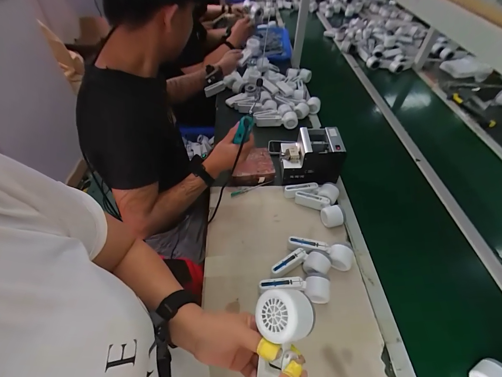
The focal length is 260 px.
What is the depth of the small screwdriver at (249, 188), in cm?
86.2
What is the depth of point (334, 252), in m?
0.665
